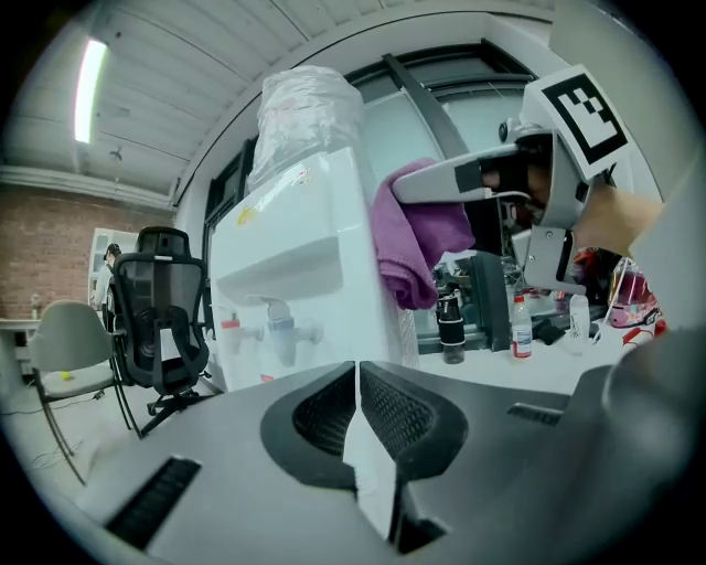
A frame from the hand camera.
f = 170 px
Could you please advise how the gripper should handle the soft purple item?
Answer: Grip a fold of it firmly and move it slowly so that it doesn't snag or slip.
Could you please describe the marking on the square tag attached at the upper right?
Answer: It has a black square border with a blocky black-and-white pattern inside.
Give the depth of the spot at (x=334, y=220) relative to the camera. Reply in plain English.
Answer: In camera coordinates, the spot at (x=334, y=220) has a depth of 13.7 cm.
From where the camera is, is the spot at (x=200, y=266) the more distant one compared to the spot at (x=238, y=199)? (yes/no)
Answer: No.
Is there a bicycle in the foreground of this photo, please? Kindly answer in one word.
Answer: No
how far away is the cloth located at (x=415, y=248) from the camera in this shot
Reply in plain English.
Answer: The cloth located at (x=415, y=248) appears at a camera distance of 12.7 cm.
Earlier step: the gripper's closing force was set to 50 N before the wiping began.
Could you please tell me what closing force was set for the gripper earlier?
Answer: 50 N
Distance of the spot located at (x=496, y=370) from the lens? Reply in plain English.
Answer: In this image, the depth of the spot located at (x=496, y=370) is roughly 40.5 cm.
